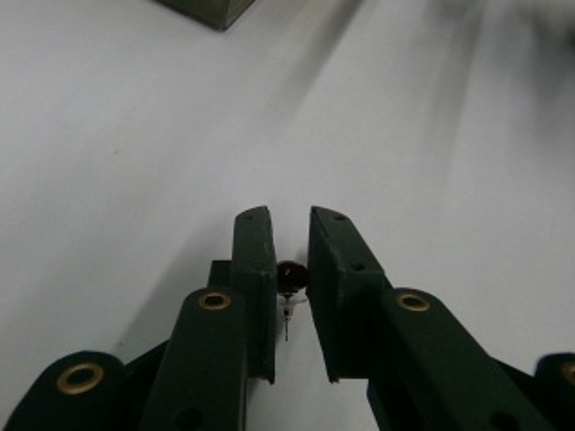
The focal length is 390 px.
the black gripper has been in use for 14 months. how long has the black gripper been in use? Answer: 14 months
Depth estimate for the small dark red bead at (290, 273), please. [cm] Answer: about 10.2 centimetres
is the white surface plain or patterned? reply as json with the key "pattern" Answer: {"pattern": "plain"}
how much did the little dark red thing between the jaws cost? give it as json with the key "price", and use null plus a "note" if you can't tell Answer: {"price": null, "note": "can't tell the price from the photo"}
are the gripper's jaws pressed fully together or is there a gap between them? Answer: there's a gap between them
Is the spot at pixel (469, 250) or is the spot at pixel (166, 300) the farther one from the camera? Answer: the spot at pixel (469, 250)
